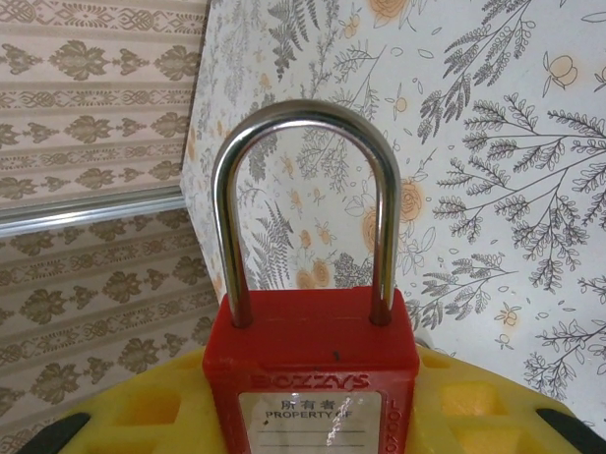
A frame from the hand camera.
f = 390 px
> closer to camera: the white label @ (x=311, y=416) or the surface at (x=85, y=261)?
white label @ (x=311, y=416)
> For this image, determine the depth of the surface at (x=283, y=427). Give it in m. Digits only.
0.076
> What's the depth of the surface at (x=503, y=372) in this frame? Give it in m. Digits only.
0.226
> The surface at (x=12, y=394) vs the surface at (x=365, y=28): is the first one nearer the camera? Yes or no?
No
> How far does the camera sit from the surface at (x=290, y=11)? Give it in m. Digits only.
0.344
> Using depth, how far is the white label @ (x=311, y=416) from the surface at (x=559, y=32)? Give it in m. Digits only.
0.191
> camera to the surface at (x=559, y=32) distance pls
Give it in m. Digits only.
0.167
